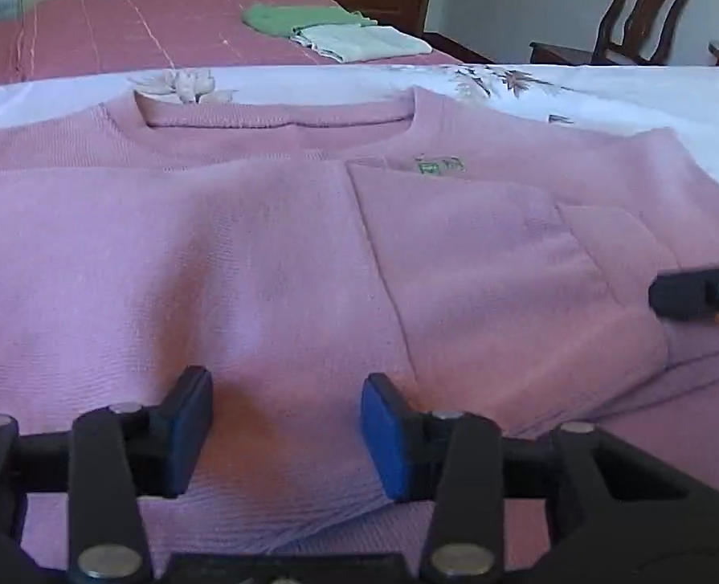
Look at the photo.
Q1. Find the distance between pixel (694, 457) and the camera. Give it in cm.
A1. about 16.4 cm

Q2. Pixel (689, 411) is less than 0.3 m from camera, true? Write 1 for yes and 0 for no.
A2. 1

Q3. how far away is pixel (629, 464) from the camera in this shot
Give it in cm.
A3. about 8.6 cm

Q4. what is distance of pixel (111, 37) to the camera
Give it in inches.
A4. about 45.6 in

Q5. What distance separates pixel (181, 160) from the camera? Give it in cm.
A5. about 24.7 cm

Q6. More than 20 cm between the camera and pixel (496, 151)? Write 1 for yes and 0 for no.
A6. 1

